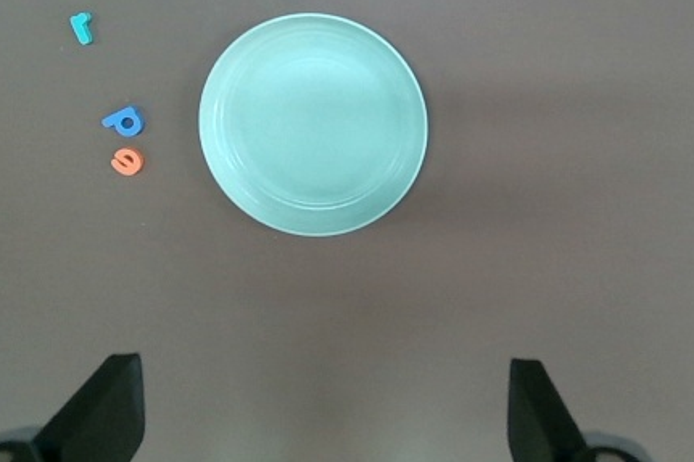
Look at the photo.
Input: How far left/right, up/down and in/out from the fingertips is the green plate at column 313, row 123 in inches?
Output: 1.5 in left, then 1.4 in up, then 16.0 in forward
